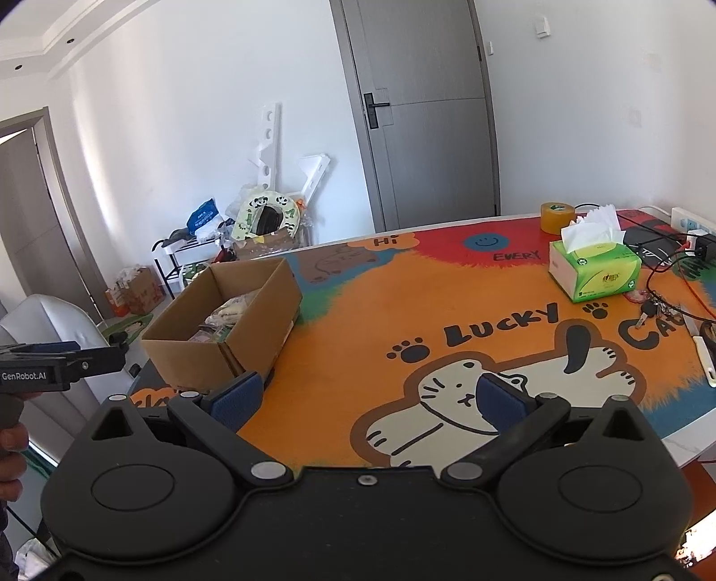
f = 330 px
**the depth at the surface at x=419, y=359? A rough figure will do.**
about 0.4 m

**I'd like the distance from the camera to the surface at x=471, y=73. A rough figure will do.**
about 1.6 m

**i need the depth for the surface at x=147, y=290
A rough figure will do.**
about 2.3 m

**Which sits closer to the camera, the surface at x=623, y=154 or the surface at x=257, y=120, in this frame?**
the surface at x=623, y=154

